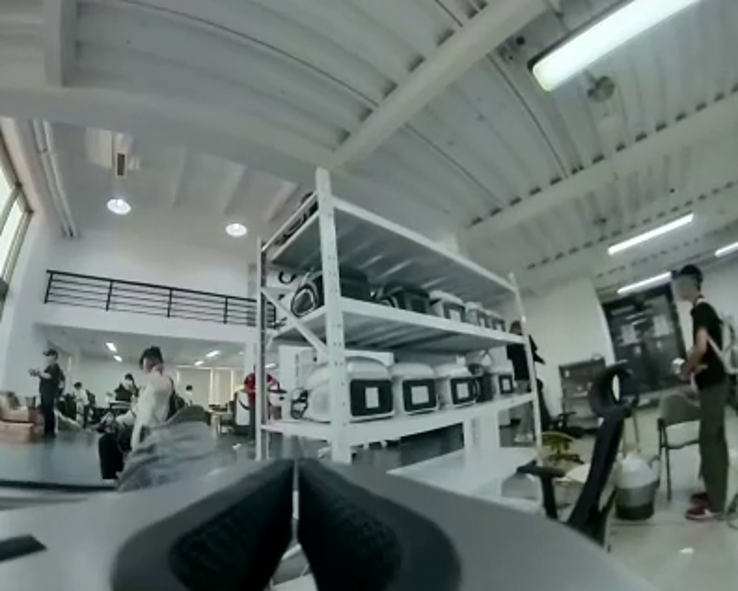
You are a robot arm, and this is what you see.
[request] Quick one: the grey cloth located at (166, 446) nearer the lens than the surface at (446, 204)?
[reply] Yes.
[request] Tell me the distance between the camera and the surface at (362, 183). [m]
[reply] Somewhere near 2.24 m.
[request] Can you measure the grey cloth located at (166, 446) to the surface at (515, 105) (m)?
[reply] Close to 2.54 m.
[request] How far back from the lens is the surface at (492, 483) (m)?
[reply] The camera is 1.34 m from the surface at (492, 483).
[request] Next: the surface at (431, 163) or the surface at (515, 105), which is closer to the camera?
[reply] Should be the surface at (515, 105).
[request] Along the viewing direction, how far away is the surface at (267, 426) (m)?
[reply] Looks like 1.09 m.
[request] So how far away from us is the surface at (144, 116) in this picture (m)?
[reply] It's 1.11 m away.
